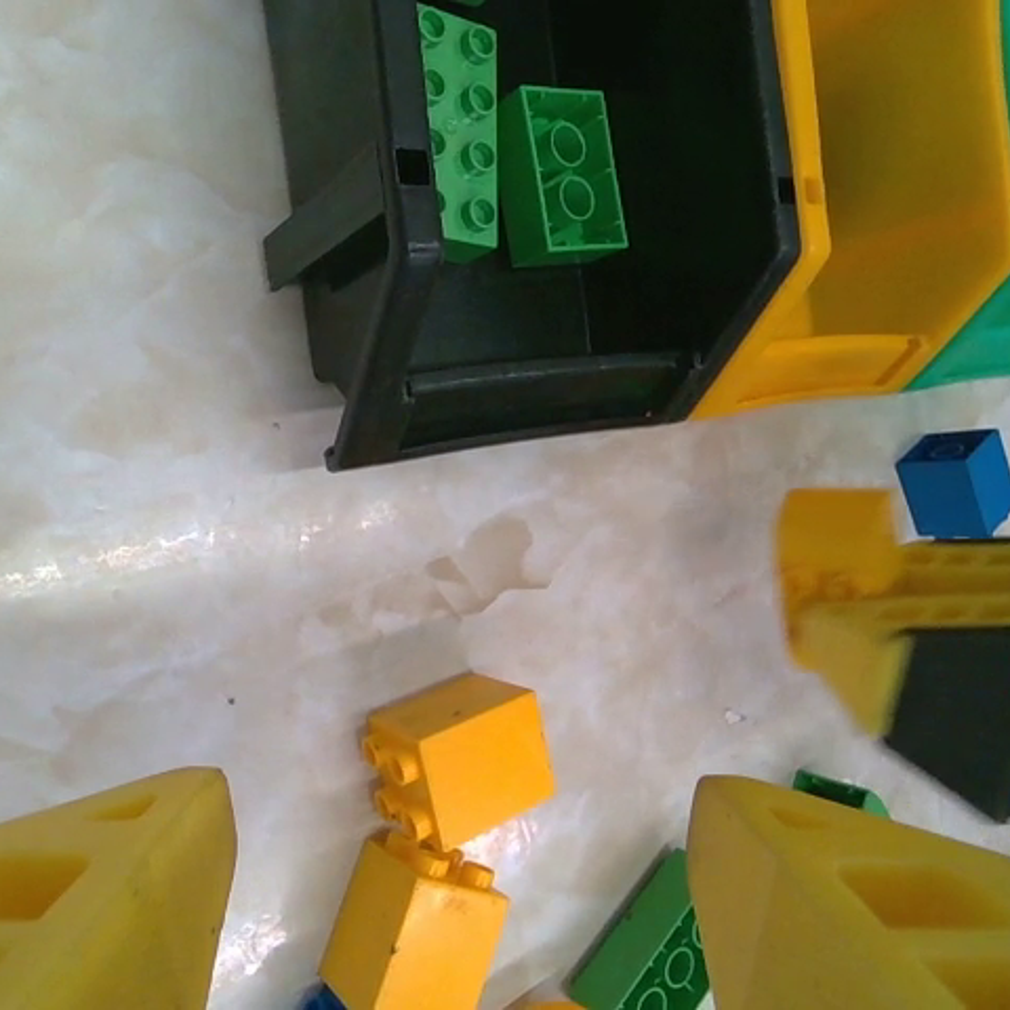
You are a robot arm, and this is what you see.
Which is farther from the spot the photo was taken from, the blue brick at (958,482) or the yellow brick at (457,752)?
The blue brick is further away.
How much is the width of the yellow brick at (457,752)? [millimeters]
It's about 51 mm across.
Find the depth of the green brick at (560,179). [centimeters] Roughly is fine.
25 cm.
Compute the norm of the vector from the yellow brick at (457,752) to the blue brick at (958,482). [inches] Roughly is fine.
Close to 11 in.
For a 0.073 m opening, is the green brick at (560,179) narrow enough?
yes
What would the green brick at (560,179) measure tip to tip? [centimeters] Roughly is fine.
It comes to about 5 cm.
